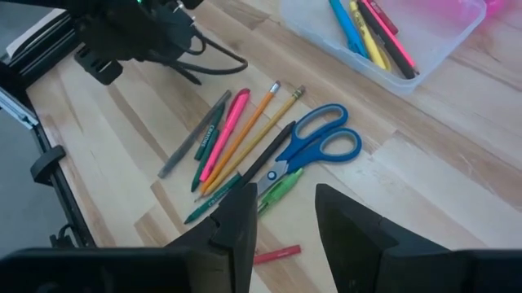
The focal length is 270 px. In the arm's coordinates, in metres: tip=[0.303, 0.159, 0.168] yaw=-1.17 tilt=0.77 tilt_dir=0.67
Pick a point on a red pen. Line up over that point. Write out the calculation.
Red pen: at (281, 253)
Spot straight below the gripper: (316, 230)
Error right in the image ≈ -0.036 m
Error up in the image ≈ -0.023 m
Image right, in the arm's axes = (cos(yaw), sin(yaw)) = (cos(-1.17), sin(-1.17)) = (0.390, -0.921)
Image up, in the arm's axes = (-sin(yaw), cos(yaw)) = (0.921, 0.390)
Move = error right × image right + error up × image up = -0.036 × (0.390, -0.921) + (-0.023) × (0.921, 0.390) = (-0.035, 0.024) m
Target = tip + move = (0.303, 0.159) + (-0.035, 0.024) = (0.268, 0.183) m
Length of the move = √((-0.035)² + 0.024²) = 0.042 m
Lined up to begin with (within 0.02 m)? 0.042 ≥ 0.02, so no
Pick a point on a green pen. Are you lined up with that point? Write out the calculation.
Green pen: at (285, 184)
Spot straight below the gripper: (316, 230)
Error right in the image ≈ -0.030 m
Error up in the image ≈ 0.050 m
Image right, in the arm's axes = (cos(yaw), sin(yaw)) = (cos(-1.17), sin(-1.17)) = (0.390, -0.921)
Image up, in the arm's axes = (-sin(yaw), cos(yaw)) = (0.921, 0.390)
Move = error right × image right + error up × image up = -0.030 × (0.390, -0.921) + 0.050 × (0.921, 0.390) = (0.034, 0.047) m
Target = tip + move = (0.303, 0.159) + (0.034, 0.047) = (0.337, 0.206) m
Length of the move = √(0.034² + 0.047²) = 0.058 m
Lined up (within 0.02 m)? 0.058 ≥ 0.02, so no
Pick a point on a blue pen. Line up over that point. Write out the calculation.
Blue pen: at (356, 45)
Spot straight below the gripper: (316, 230)
Error right in the image ≈ 0.066 m
Error up in the image ≈ 0.226 m
Image right, in the arm's axes = (cos(yaw), sin(yaw)) = (cos(-1.17), sin(-1.17)) = (0.390, -0.921)
Image up, in the arm's axes = (-sin(yaw), cos(yaw)) = (0.921, 0.390)
Move = error right × image right + error up × image up = 0.066 × (0.390, -0.921) + 0.226 × (0.921, 0.390) = (0.234, 0.027) m
Target = tip + move = (0.303, 0.159) + (0.234, 0.027) = (0.537, 0.186) m
Length of the move = √(0.234² + 0.027²) = 0.236 m
Lined up to begin with (within 0.02 m)? 0.236 ≥ 0.02, so no
